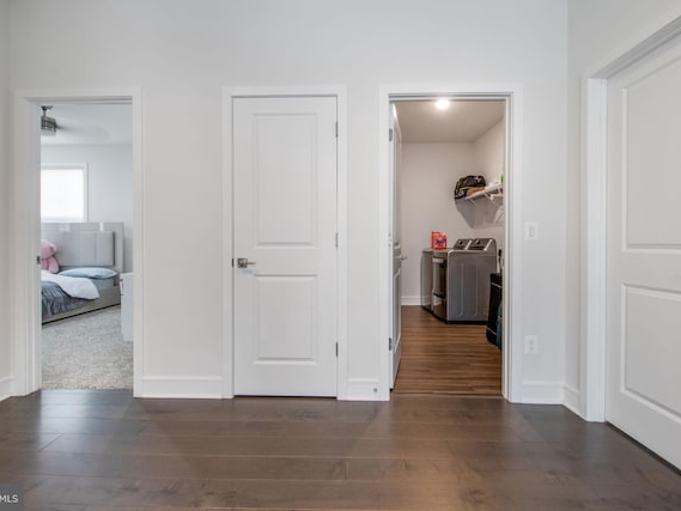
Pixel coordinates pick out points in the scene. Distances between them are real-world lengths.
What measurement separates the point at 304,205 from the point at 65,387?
2129mm

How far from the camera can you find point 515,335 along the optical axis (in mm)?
2433

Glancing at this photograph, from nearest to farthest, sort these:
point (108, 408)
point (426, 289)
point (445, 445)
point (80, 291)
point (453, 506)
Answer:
point (453, 506) < point (445, 445) < point (108, 408) < point (80, 291) < point (426, 289)

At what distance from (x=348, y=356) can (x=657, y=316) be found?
5.28 ft

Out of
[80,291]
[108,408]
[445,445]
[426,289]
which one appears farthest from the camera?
[426,289]

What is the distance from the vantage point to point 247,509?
1.39 m

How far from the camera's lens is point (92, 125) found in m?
4.89

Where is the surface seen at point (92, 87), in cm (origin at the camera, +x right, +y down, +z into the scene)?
(-163, -110, 239)

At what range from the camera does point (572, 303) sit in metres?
2.36

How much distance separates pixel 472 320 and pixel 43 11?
497 centimetres

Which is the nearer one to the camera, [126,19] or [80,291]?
[126,19]

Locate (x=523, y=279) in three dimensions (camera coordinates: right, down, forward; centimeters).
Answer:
(116, 15, 243)

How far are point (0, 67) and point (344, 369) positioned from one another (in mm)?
2974

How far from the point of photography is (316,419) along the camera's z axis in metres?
2.14

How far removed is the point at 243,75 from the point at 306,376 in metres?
2.00

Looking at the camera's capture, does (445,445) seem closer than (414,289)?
Yes

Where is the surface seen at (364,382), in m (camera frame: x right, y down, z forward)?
(0.15, 0.82, 2.43)

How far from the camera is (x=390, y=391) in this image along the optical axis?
2.54 meters

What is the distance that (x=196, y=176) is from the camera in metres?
2.42

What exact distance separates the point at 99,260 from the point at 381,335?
513 centimetres

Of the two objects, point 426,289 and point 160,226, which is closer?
point 160,226

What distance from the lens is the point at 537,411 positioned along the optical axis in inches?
91.5

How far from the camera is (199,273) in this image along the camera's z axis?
2421 mm
